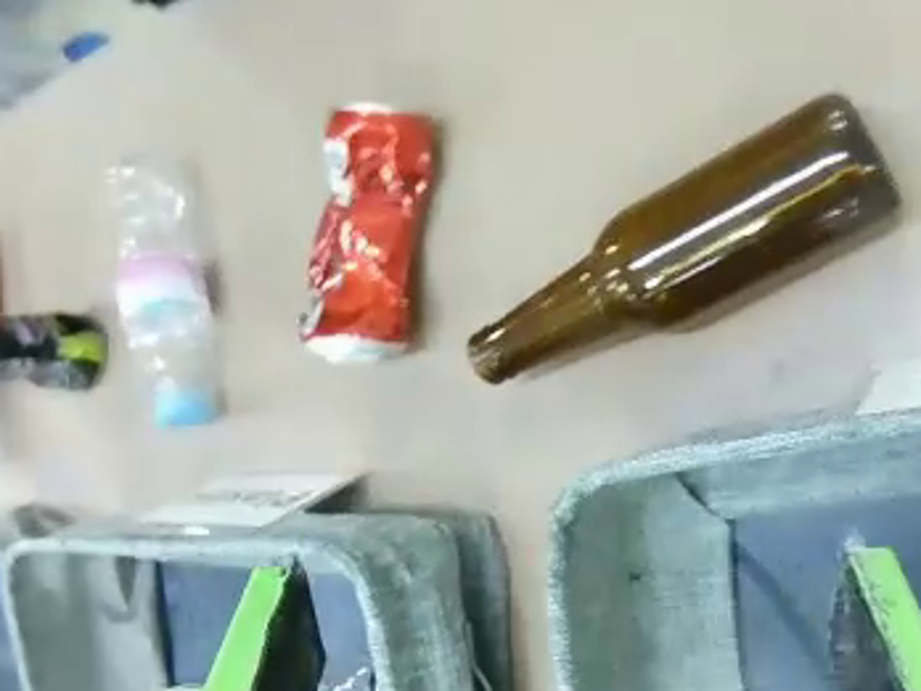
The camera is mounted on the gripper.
The crushed red can measures 4.9cm across.
The actual length of the crushed red can is close to 12.4cm.
